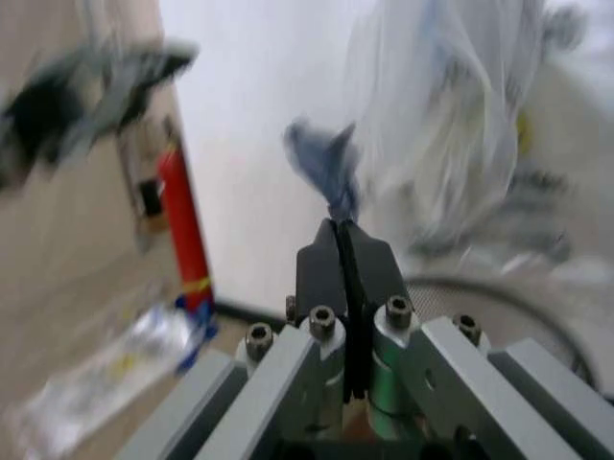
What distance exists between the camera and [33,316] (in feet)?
4.474

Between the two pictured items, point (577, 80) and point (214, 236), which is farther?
point (214, 236)

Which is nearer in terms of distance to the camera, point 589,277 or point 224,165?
point 589,277

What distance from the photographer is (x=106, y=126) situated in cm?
21.2

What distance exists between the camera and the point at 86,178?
1.803m

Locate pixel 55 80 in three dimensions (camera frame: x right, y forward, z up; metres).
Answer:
(-0.155, 0.194, 0.071)

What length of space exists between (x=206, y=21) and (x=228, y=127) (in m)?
0.196

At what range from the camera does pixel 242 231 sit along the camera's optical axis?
86.5cm

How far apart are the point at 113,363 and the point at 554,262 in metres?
1.042

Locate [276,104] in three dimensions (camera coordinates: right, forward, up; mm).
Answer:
(-58, 692, 211)

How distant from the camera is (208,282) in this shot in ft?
3.420

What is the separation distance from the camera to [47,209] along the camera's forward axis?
1.676 metres

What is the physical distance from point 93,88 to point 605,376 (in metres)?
0.665

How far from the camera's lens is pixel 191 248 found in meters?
1.016

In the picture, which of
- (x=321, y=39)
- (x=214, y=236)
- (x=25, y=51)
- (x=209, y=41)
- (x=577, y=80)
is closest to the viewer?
(x=577, y=80)

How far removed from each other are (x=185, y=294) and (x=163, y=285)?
13.44 inches

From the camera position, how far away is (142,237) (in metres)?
2.059

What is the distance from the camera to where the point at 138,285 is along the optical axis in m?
1.414

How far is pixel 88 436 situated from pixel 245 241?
0.481 m

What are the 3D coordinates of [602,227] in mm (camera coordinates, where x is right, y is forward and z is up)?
(352, 361, 3)

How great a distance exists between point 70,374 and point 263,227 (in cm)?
66.1

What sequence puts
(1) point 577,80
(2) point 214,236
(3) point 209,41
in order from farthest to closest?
(2) point 214,236, (3) point 209,41, (1) point 577,80

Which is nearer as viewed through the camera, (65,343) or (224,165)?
(224,165)
